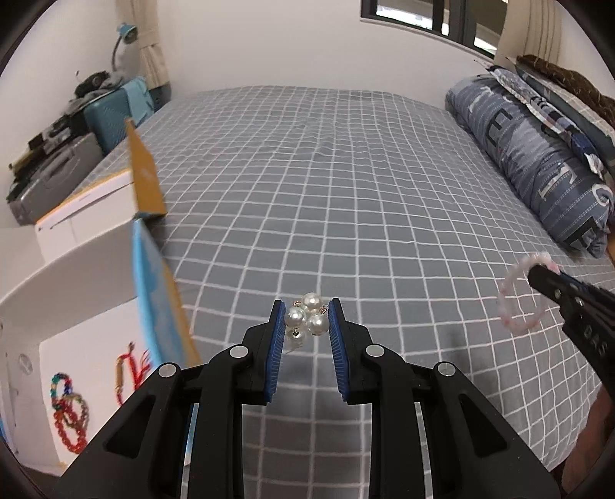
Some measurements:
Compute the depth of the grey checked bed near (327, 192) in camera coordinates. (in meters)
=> ~0.444 m
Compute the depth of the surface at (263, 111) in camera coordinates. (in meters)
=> ~0.756 m
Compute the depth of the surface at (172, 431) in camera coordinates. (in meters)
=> ~0.046 m
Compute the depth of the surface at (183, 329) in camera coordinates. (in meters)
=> ~0.223 m
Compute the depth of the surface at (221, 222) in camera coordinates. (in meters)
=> ~0.374 m
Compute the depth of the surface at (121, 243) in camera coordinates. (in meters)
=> ~0.202 m
